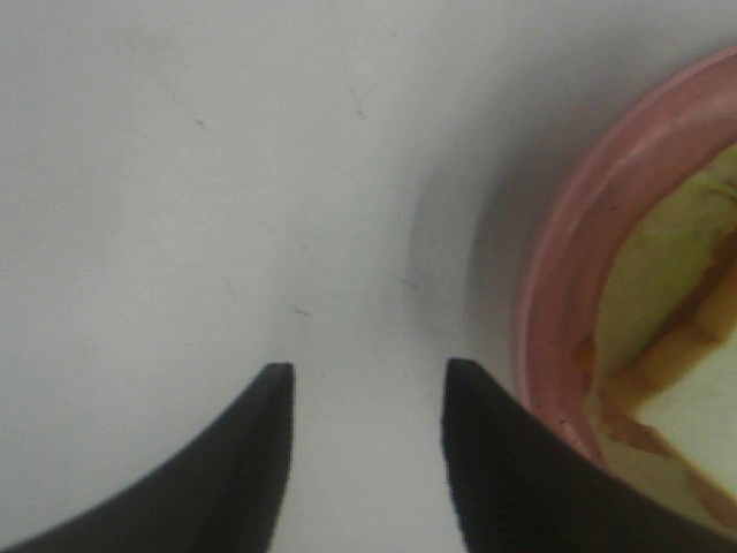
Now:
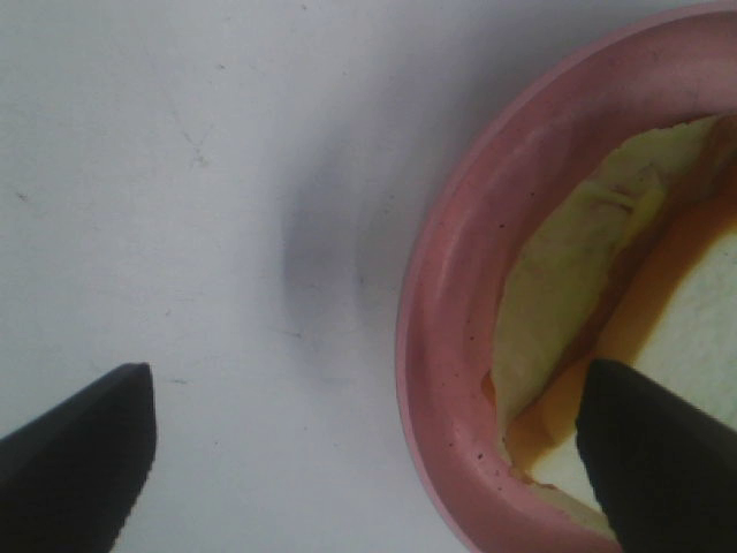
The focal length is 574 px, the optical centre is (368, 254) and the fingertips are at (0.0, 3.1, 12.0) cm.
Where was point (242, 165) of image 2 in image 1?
[394, 123]
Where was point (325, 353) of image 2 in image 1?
[434, 305]
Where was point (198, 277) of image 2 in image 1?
[338, 219]
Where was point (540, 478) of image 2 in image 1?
[641, 419]
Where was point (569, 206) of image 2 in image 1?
[682, 194]
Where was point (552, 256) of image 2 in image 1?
[662, 235]
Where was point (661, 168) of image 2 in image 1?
out of view
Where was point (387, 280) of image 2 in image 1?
[501, 245]
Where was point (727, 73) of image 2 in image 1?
out of view
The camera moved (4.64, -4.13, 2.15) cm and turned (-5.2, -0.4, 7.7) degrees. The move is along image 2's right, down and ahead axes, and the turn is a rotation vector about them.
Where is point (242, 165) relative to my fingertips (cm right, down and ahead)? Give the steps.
Match in image 1: (394, 123)
Lens distortion: small
With the camera's turn undone = (394, 123) rotated by (5.2, 0.4, -7.7) degrees = (377, 64)
Shift in x = 377 - 242 = 135 px
Pixels from centre = 377 - 368 = 9 px
Depth = (focal length * move right - pixels from centre * move ahead) / shift = (574 * 4.64 - 9 * 2.15) / 135 = (2663.36 - 19.35) / 135 = 2644.01 / 135 = 19.6 cm
Right of the camera = (x - centre x) * depth / focal length = (242 - 368) * 19.6 / 574 = -4.3 cm
Down from the camera = (y - centre y) * depth / focal length = (165 - 254) * 19.6 / 574 = -3.0 cm
From the fingertips = (right, down, depth) - fingertips = (-4.3, -3.0, 19.6) - (0.0, 3.1, 12.0) = (-4.3, -6.1, 7.6) cm
Between the fingers? no
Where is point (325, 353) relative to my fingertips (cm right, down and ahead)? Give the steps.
Match in image 1: (434, 305)
Lens distortion: small
With the camera's turn undone = (434, 305) rotated by (5.2, 0.4, -7.7) degrees = (441, 243)
Shift in x = 441 - 325 = 116 px
Pixels from centre = 441 - 368 = 73 px
Depth = (focal length * move right - pixels from centre * move ahead) / shift = (574 * 4.64 - 73 * 2.15) / 116 = (2663.36 - 156.95) / 116 = 2506.41 / 116 = 21.6 cm
Right of the camera = (x - centre x) * depth / focal length = (325 - 368) * 21.6 / 574 = -1.6 cm
Down from the camera = (y - centre y) * depth / focal length = (353 - 254) * 21.6 / 574 = 3.7 cm
From the fingertips = (right, down, depth) - fingertips = (-1.6, 3.7, 21.6) - (0.0, 3.1, 12.0) = (-1.6, 0.6, 9.6) cm
Between the fingers? no
